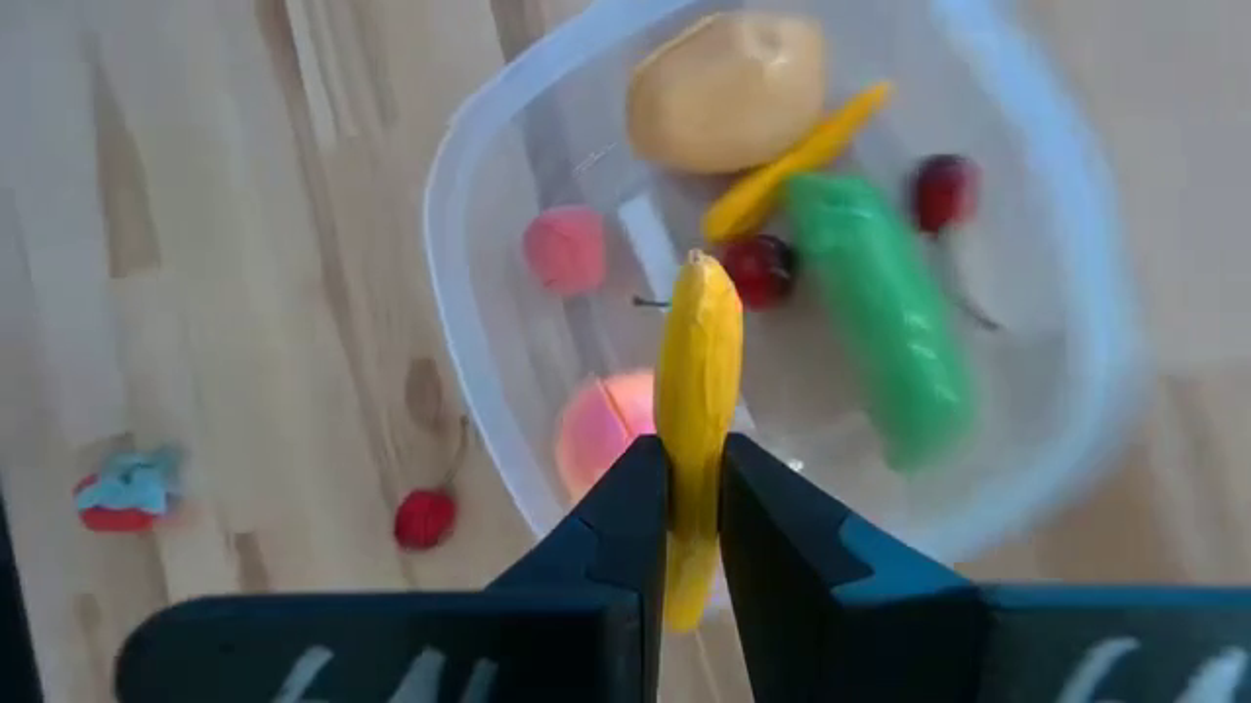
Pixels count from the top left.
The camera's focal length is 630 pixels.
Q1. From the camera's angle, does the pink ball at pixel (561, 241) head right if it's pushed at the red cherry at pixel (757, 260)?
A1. yes

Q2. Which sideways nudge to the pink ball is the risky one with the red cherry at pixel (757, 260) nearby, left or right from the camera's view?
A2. right

